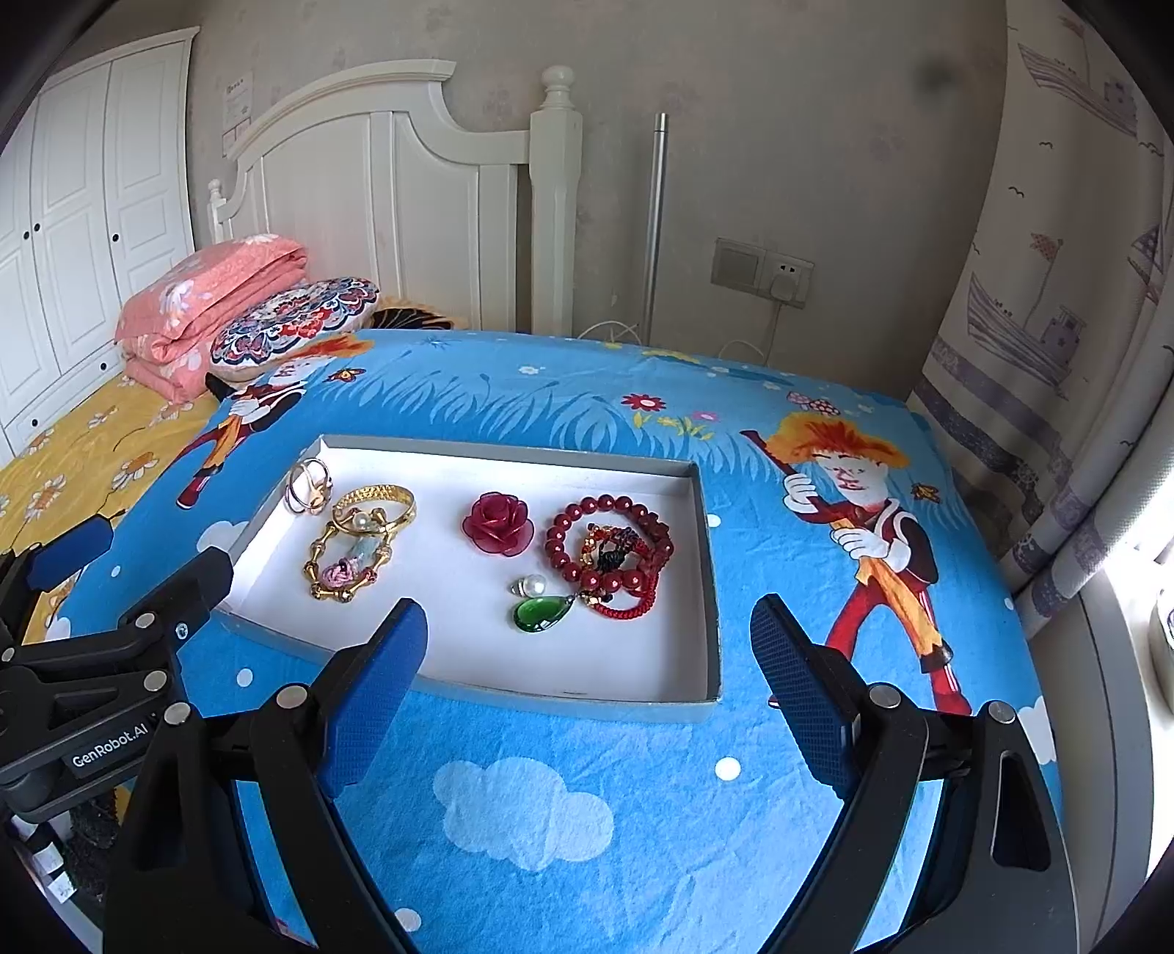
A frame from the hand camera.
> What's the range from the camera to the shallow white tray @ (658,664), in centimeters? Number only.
22.5
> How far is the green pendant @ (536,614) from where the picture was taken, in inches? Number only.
9.4
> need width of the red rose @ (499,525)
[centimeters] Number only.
4.2
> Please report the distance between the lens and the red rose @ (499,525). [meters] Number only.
0.271
